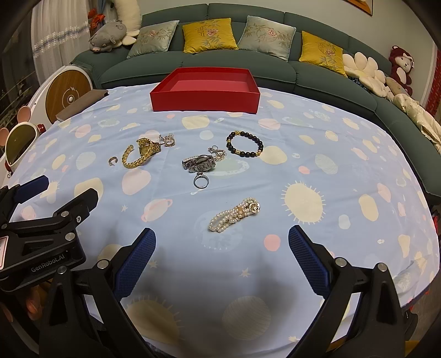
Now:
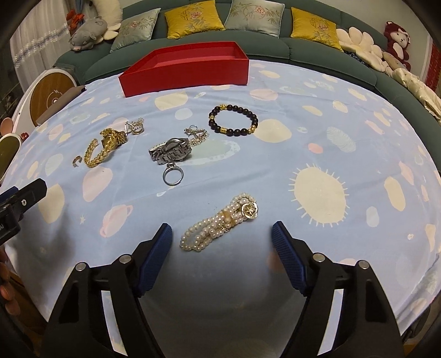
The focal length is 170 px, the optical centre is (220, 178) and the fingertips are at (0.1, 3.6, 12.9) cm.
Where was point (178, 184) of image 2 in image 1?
[205, 188]
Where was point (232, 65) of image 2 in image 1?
[246, 97]
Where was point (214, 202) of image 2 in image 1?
[230, 202]
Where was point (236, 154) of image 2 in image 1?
[246, 171]
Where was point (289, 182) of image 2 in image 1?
[282, 192]
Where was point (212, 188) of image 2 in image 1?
[229, 192]
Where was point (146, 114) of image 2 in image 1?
[174, 130]
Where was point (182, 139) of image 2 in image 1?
[209, 156]
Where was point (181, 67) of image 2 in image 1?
[205, 94]
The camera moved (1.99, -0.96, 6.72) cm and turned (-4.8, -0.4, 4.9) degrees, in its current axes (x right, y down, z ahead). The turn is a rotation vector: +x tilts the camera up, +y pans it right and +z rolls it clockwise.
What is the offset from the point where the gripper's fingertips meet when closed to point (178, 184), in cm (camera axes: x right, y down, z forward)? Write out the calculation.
Match in image 1: (205, 188)
Lens distortion: small
Corrected for the turn = (205, 188) rotated by (4.8, 0.4, -4.9) degrees = (207, 175)
Parallax in x = 207 - 178 = 29 px
Pixels from centre = 207 - 220 = -13 px
Depth = (focal length × move right - pixels from centre × move ahead) / parallax = (170 × 1.99 - (-13) × 6.72) / 29 = (338.3 - (-87.36)) / 29 = 425.66 / 29 = 14.7 cm
Right of the camera = (x - centre x) × depth / focal length = (178 - 220) × 14.7 / 170 = -3.6 cm
Down from the camera = (y - centre y) × depth / focal length = (184 - 178) × 14.7 / 170 = 0.5 cm
Offset = (right, down, depth) - fingertips = (-3.6, 0.5, 14.7) - (0.1, 3.6, 12.9) = (-3.7, -3.1, 1.8) cm
If I closed now, would that point be between the fingertips? no
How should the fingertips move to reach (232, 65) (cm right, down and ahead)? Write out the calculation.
Match in image 1: (246, 97)
Lens distortion: too large to triangulate
Depth by eye ≈ 23.4 cm
Right of the camera ≈ 1.9 cm
Down from the camera ≈ -18.6 cm
Offset = (right, down, depth) - fingertips = (1.9, -18.6, 23.4) - (0.1, 3.6, 12.9) = (1.8, -22.2, 10.5) cm
If I closed now, would that point be between the fingertips? no
